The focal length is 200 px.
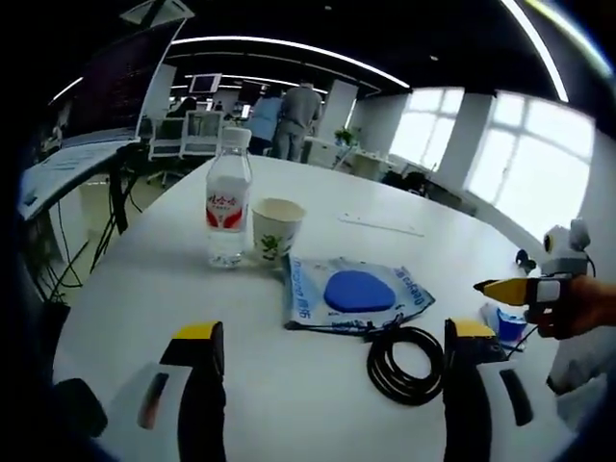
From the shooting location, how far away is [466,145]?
2.354m

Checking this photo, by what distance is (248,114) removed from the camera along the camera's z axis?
8.147 feet

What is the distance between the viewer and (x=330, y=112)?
4.851m

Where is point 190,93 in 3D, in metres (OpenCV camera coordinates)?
(-2.152, -2.255, 2.033)

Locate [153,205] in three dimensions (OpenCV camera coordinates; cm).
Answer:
(-36.9, -6.9, 31.1)

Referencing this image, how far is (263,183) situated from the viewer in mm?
580

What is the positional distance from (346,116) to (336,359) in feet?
19.523

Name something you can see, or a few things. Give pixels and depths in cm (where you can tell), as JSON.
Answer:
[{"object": "paper cup", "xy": [276, 229], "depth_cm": 24.8}, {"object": "water bottle", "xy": [229, 199]}, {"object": "white table", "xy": [452, 241], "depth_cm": 65.2}, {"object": "blue packet", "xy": [354, 291], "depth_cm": 27.4}, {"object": "coiled black cable", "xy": [404, 363]}]

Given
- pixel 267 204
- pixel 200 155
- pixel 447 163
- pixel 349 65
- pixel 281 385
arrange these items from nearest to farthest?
pixel 281 385, pixel 267 204, pixel 200 155, pixel 447 163, pixel 349 65

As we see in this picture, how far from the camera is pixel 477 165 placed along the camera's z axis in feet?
7.298

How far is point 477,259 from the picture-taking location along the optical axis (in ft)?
1.908

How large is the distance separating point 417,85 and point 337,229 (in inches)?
188.88

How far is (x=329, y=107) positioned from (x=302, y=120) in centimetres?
331.9

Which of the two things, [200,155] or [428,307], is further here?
[200,155]

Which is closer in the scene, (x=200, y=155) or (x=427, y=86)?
(x=200, y=155)

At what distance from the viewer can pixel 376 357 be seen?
0.629 ft

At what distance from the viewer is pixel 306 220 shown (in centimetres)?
44.5

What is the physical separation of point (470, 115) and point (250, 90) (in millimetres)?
3354
